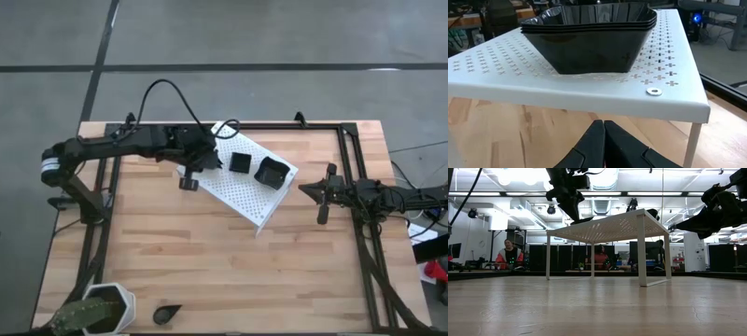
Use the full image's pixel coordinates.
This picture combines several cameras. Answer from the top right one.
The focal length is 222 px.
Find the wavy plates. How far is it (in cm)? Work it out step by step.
Location: (588, 33)
Edges: (528, 39), (646, 37)
Size in pixels = √((646 - 528)² + (39 - 37)²) = 118 px
Real size ≈ 7.6 cm
Distance from the camera = focal length × real size / size in pixels = 222 × 7.6 / 118 = 14.3 cm
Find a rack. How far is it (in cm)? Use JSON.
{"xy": [493, 68], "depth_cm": 18.9}
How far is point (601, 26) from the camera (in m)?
0.13
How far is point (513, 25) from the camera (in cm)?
66.0
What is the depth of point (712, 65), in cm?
268.1
